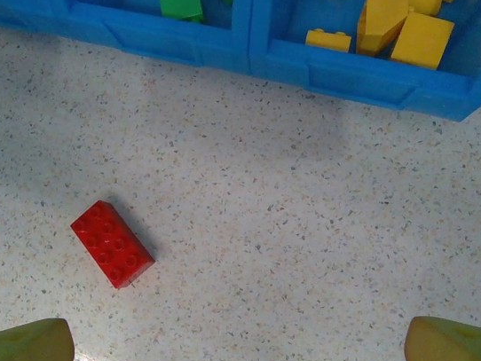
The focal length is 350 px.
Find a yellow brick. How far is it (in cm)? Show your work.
Pixel: (421, 43)
Edge pixels: (400, 33), (444, 49)
Size in pixels = √((444 - 400)² + (49 - 33)²) = 47 px
Actual size ≈ 3.2 cm
Depth = focal length · actual size / size in pixels = 350 · 3.2 / 47 = 23.8 cm
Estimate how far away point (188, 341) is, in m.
0.265
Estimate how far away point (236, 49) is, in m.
0.233
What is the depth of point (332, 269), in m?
0.259
